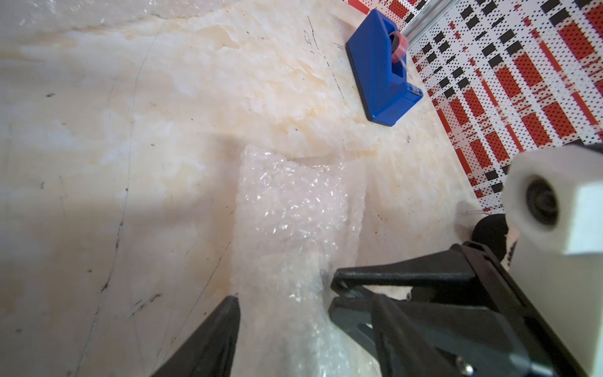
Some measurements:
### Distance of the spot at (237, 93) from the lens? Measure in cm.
about 20.8 cm

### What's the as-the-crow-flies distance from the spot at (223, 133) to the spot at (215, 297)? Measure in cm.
about 12.2 cm

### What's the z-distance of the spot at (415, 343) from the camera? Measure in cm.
about 6.6 cm

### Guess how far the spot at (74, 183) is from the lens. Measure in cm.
about 12.2 cm

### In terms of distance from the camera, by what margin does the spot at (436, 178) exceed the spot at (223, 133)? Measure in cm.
about 20.9 cm

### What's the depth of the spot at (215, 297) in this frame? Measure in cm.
about 14.2 cm

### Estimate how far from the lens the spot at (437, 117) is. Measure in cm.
about 51.7 cm

